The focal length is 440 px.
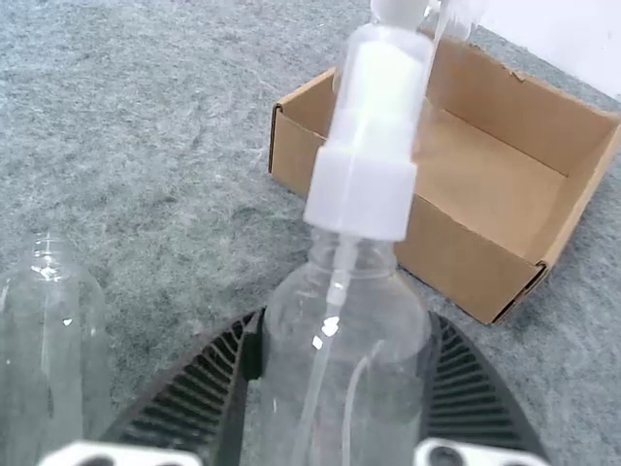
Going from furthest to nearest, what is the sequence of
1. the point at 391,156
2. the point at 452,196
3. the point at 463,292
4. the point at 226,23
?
1. the point at 226,23
2. the point at 452,196
3. the point at 463,292
4. the point at 391,156

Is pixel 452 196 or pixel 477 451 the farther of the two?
pixel 452 196

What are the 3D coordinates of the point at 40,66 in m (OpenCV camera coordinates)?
(-0.190, -0.114, 0.297)

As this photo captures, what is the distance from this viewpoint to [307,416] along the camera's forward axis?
10.7 centimetres

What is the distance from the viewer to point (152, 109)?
0.288m

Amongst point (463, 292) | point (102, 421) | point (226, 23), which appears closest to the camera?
point (102, 421)

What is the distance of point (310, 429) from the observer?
0.108m

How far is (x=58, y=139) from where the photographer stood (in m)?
0.259

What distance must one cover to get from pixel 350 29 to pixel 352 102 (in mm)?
337

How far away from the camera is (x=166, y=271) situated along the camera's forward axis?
0.714ft

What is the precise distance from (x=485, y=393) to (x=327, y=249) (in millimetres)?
46

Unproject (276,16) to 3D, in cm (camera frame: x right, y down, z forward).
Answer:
(-3.9, -19.3, 39.0)

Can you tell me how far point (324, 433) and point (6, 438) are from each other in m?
0.138

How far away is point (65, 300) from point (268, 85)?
0.659 ft

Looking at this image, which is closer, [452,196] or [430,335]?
[430,335]

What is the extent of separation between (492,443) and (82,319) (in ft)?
0.593

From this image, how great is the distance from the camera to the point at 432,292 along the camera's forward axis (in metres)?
0.237

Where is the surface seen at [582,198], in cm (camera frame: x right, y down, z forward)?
(12.7, -1.7, 21.3)

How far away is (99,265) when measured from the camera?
0.702 feet

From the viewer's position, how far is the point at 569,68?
1.322 ft

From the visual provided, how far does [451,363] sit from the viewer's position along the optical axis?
10.2 centimetres

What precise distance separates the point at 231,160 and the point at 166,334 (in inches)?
4.57

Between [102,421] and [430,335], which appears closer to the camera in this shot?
[430,335]
